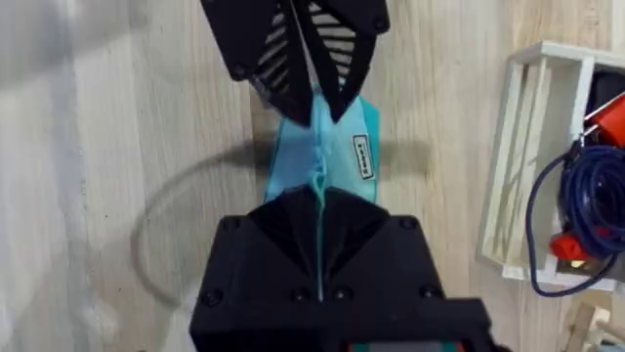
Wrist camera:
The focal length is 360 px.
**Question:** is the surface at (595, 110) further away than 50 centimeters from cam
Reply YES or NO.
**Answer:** NO

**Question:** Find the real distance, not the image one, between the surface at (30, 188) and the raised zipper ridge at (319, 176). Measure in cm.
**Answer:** 24.9 centimeters

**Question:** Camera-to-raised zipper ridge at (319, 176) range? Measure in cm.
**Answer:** 19.2 centimeters

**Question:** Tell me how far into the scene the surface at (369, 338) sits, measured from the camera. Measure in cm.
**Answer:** 10.6 centimeters

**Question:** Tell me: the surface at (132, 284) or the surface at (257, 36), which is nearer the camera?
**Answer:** The surface at (257, 36)

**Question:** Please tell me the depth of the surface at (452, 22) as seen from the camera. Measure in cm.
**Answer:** 30.3 centimeters

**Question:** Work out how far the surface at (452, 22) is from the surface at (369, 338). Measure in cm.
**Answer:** 28.2 centimeters

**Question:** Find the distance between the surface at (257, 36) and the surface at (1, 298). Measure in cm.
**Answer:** 30.5 centimeters

